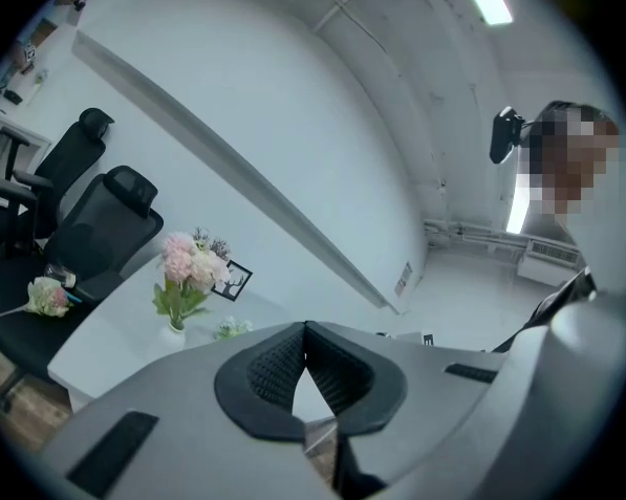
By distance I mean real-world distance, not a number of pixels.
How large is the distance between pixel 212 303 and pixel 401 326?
306.4 cm

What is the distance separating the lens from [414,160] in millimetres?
1749

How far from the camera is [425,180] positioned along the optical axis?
189.3 centimetres

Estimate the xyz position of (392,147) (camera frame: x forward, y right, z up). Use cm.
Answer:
(166.7, 101.2, 128.2)

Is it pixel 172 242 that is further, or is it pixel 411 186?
pixel 411 186

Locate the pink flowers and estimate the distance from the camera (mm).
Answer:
[190,261], 213 mm

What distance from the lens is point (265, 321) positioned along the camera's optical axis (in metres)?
0.84

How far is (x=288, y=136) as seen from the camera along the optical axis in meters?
0.95

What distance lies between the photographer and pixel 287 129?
0.94m

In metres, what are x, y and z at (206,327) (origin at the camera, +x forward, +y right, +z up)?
(0.447, -0.366, -0.271)

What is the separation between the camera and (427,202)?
2.17 m

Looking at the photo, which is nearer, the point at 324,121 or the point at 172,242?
the point at 172,242

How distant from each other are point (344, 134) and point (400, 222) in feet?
4.47

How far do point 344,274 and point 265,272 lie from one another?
0.91 meters

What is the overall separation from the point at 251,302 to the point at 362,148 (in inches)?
65.62

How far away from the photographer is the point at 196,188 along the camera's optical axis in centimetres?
82.9

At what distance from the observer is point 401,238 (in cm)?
210.2

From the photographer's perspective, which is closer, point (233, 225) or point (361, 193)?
point (233, 225)
